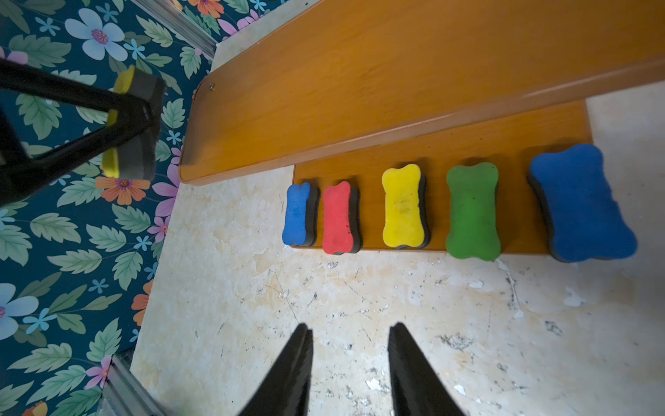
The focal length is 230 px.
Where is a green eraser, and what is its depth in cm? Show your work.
Pixel: (472, 240)
Edge pixels: (473, 166), (473, 257)
Span in the image = 257 - 166 = 91 px
Physical span ≈ 6.7 cm
Depth = focal length · physical span / span in the image = 230 · 6.7 / 91 = 16.9 cm
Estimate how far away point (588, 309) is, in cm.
15.6
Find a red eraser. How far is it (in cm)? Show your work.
Pixel: (340, 197)
Edge pixels: (338, 184), (341, 253)
Span in the image = √((341 - 338)² + (253 - 184)²) = 69 px
Physical span ≈ 6.9 cm
Depth = focal length · physical span / span in the image = 230 · 6.9 / 69 = 23.0 cm
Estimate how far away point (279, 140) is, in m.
0.138
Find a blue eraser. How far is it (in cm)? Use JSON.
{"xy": [590, 231], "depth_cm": 14.3}
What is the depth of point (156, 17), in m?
0.563
